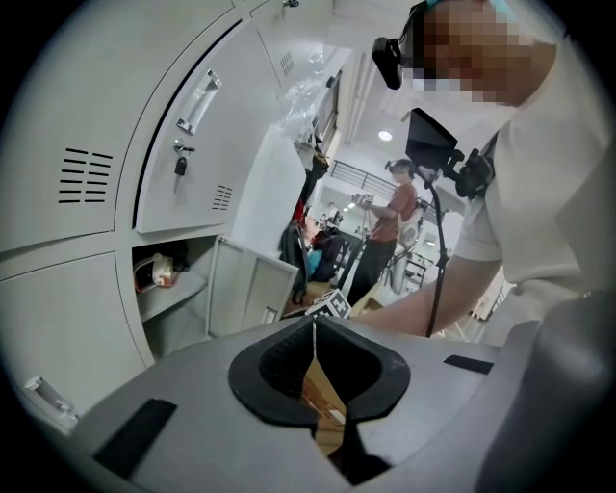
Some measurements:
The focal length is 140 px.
Depth-wise, the surface at (338, 158) exceeds the surface at (367, 248) by 405.6 cm.
The surface at (411, 228) appears at a camera distance of 106.2 cm.
Looking at the surface at (353, 144) and the surface at (247, 303), the one further back is the surface at (353, 144).
As for the surface at (215, 151) and the surface at (197, 283), the farther away is the surface at (197, 283).
